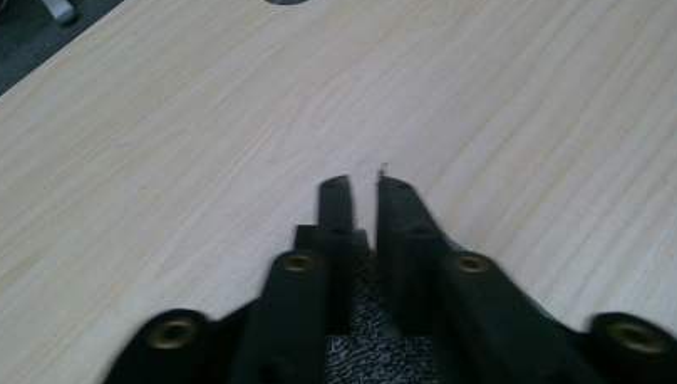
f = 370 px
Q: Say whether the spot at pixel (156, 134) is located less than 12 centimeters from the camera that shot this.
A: no
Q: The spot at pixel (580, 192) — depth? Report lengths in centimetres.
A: 15.1
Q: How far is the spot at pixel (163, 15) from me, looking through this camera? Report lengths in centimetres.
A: 22.8
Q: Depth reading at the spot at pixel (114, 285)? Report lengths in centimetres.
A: 16.3
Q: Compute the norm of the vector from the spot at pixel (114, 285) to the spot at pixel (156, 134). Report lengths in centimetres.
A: 7.9
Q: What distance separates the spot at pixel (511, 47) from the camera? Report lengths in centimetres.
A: 18.3
